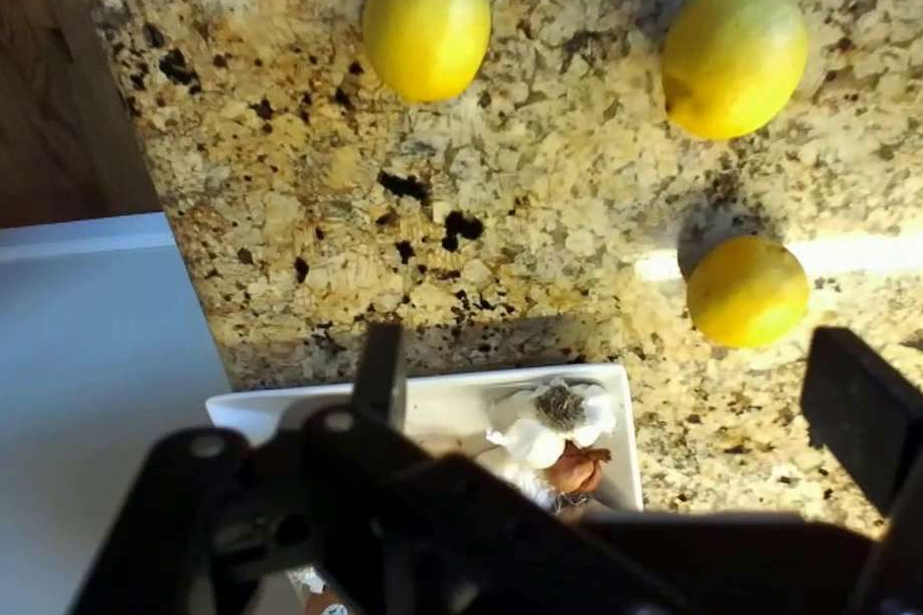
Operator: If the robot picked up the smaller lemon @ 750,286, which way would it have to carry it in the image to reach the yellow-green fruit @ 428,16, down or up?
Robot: up
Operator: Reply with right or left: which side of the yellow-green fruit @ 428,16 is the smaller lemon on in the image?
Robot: right
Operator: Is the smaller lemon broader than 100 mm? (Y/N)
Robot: N
